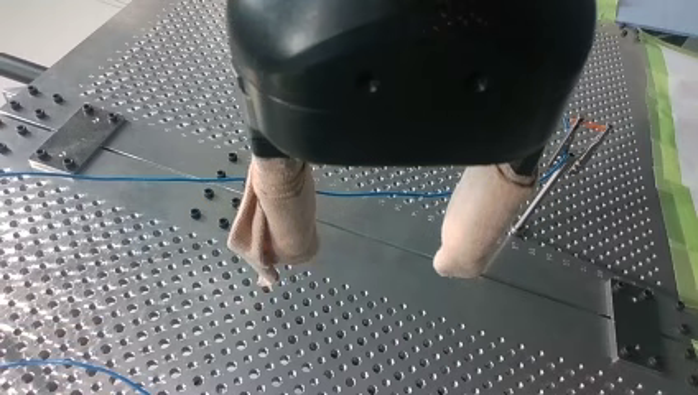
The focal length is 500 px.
Operator: Say the depth of point 2,180.
Robot: The depth is 49.5 cm.
Operator: Tell me how far into the scene point 37,116 sits, measured from the camera.
Robot: Looks like 55.3 cm.
Operator: Could you estimate how far point 65,50 is from the camera?
Robot: 163.2 cm, roughly.
Operator: Point 410,209 closer than 33 cm to the lens?
Robot: No
Operator: How far away does point 310,364 sit from the point where this was shot?
Robot: 43.7 cm or so.
Operator: Find the distance between point 173,349 and the camera.
Robot: I'd estimate 42.1 cm.
Operator: What depth does the camera see point 519,241 at?
Robot: I'd say 57.4 cm.
